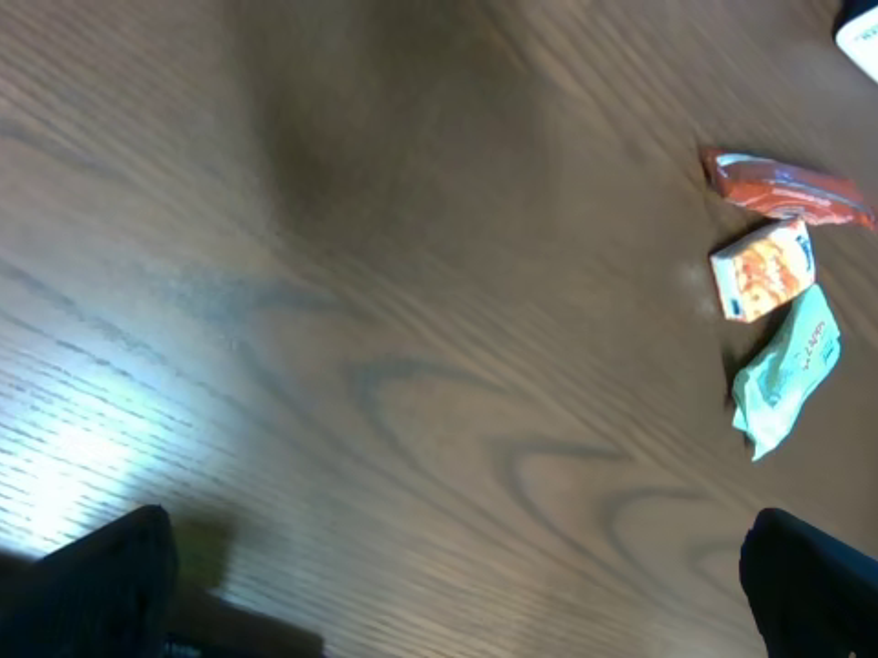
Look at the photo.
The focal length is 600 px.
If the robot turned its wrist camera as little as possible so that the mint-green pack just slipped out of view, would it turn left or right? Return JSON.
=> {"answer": "left"}
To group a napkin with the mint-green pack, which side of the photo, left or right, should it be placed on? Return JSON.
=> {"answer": "right"}
